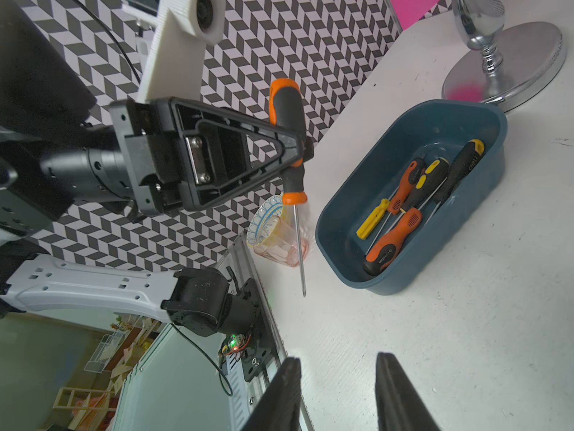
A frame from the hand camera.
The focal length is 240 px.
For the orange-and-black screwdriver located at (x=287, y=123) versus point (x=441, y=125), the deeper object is point (x=441, y=125).
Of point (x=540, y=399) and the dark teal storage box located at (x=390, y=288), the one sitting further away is the dark teal storage box located at (x=390, y=288).
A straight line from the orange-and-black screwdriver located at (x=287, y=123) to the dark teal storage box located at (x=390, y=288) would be 19.4 centimetres long.
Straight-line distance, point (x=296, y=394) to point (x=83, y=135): 21.3 centimetres.
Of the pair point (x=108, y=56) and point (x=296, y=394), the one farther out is point (x=108, y=56).
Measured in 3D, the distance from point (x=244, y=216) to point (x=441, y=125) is 51.1 centimetres.
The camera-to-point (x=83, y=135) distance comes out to 19.4 centimetres.
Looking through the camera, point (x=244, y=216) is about 68.5 centimetres away.
